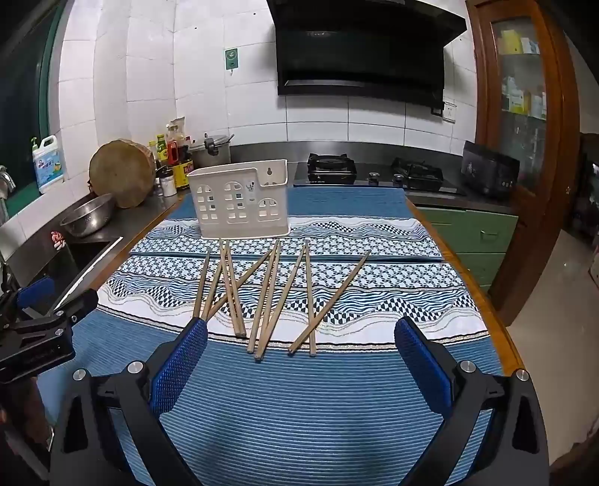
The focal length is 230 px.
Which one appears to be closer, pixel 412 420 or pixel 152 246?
pixel 412 420

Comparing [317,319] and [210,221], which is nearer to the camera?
[317,319]

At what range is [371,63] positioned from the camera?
80.6 cm

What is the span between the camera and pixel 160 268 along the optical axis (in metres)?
0.390

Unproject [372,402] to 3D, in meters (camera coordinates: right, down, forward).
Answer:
(0.074, 0.149, 0.189)

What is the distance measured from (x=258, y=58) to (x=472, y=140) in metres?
1.350

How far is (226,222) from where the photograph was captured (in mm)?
441

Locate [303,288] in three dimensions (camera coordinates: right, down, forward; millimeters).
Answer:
(7, 51, 337)

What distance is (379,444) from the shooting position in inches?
5.81

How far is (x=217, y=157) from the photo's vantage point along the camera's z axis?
1006 millimetres

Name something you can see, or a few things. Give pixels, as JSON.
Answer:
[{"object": "gas stove", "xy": [378, 172]}]

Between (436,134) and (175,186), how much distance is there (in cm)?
140.2

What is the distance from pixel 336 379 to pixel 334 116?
121.6 centimetres

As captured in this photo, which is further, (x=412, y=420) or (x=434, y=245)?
(x=434, y=245)

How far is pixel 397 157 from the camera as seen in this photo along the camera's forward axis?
1.021 meters

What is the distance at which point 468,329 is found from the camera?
24.1cm

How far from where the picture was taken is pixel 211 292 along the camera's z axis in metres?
0.320

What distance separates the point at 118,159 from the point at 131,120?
218 millimetres
